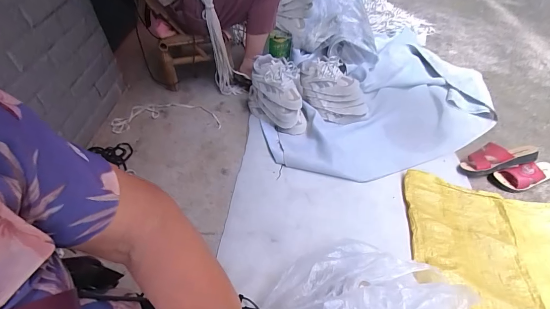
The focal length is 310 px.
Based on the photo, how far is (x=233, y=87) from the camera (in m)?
1.38

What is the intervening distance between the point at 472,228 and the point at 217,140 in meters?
0.89

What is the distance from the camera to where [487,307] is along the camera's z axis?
0.75 meters

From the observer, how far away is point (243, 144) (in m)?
1.16

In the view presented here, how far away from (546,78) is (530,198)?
0.93 metres

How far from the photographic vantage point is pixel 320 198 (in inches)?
38.32

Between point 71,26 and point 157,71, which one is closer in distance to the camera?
point 71,26

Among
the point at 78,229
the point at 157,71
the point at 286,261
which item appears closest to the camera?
the point at 78,229

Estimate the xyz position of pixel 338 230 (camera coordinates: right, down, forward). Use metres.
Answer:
(0.181, 0.219, 0.879)

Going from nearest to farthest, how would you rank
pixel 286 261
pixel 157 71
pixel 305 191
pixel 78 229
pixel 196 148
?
pixel 78 229 → pixel 286 261 → pixel 305 191 → pixel 196 148 → pixel 157 71

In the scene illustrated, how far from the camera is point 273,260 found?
843 millimetres

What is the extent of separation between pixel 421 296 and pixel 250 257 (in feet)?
1.42

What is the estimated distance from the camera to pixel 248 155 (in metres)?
1.11

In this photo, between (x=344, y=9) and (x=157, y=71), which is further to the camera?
(x=344, y=9)

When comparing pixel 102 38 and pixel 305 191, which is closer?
pixel 305 191

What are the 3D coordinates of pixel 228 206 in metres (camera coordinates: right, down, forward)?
(-0.148, 0.166, 0.982)

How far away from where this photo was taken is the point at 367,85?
4.533ft

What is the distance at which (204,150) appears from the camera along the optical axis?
1.14 m

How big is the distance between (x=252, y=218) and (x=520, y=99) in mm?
1360

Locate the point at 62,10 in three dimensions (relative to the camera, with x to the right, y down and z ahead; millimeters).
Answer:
(-668, -452, 987)

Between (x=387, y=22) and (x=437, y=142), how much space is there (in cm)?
96.7

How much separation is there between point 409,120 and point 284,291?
2.888 ft

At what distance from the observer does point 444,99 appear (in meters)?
1.36
